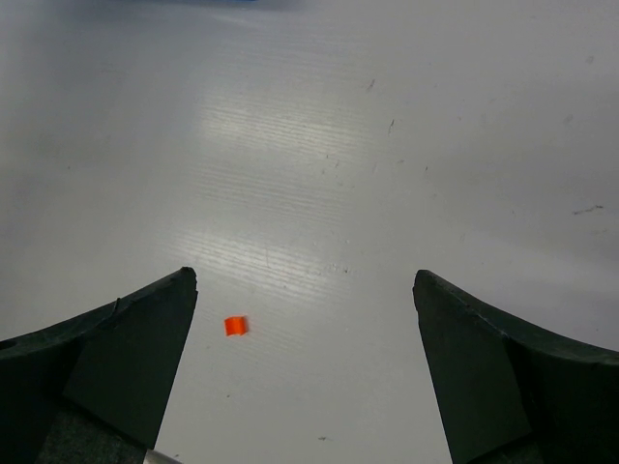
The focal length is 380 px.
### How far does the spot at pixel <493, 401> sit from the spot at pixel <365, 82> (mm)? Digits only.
268

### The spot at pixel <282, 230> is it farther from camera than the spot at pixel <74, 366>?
Yep.

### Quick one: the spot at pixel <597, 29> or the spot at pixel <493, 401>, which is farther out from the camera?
spot at pixel <597, 29>

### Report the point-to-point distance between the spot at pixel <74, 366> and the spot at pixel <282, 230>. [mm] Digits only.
260

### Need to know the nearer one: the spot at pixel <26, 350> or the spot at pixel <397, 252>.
spot at pixel <26, 350>

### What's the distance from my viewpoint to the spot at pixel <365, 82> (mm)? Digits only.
300

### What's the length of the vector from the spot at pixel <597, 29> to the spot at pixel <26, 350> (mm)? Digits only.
339

